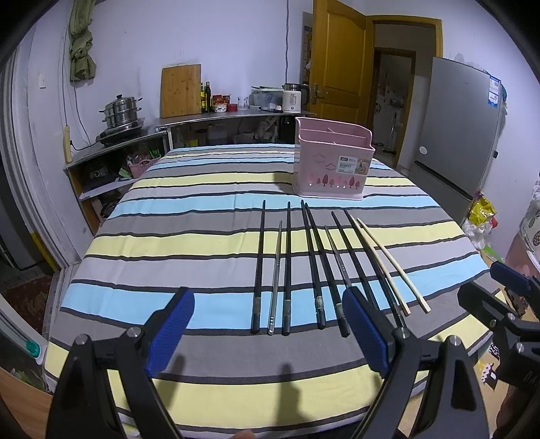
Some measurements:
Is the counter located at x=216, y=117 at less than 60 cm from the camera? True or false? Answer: False.
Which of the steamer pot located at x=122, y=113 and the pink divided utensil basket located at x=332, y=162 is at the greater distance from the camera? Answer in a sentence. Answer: Of the steamer pot located at x=122, y=113 and the pink divided utensil basket located at x=332, y=162, the more remote from the camera is the steamer pot.
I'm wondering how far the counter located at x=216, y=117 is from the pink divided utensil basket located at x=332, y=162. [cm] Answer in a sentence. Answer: The pink divided utensil basket located at x=332, y=162 and the counter located at x=216, y=117 are 111.7 cm apart.
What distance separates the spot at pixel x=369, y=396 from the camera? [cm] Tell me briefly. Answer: The depth of the spot at pixel x=369, y=396 is 12.7 cm.
